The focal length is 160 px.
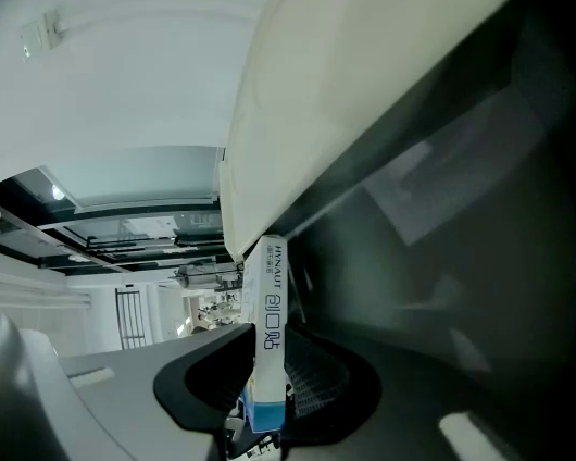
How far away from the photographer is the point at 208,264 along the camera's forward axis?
276.4 cm

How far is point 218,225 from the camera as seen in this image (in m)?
1.76

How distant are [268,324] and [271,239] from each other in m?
0.06

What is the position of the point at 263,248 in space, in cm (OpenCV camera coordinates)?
(-1.7, 1.2, 11.0)

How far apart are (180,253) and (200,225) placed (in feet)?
3.82

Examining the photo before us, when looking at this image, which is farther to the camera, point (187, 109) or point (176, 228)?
point (176, 228)

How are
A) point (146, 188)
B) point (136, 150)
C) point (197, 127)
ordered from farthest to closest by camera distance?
point (146, 188) → point (136, 150) → point (197, 127)

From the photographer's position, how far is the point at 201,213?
1.30 meters

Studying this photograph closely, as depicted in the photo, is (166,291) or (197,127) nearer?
(197,127)

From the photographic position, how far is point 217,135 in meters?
0.41

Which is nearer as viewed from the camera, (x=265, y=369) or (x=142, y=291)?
(x=265, y=369)

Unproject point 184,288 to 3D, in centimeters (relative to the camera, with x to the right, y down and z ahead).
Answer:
(-184.5, 102.8, 248.2)

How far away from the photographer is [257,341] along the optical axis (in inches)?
3.60

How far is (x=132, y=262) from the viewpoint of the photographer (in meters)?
1.97

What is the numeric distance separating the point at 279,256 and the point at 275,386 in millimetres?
94

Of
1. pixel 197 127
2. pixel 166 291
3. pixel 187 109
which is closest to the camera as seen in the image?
pixel 187 109

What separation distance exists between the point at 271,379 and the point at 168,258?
2912 millimetres

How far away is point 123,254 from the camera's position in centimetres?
185.8

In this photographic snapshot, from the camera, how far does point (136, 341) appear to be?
8.445ft

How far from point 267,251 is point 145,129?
1.633 ft

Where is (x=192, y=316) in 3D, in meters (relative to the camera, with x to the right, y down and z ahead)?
(-2.471, 2.261, 3.540)

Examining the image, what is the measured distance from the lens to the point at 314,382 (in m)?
0.07

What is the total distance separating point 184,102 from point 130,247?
6.716ft
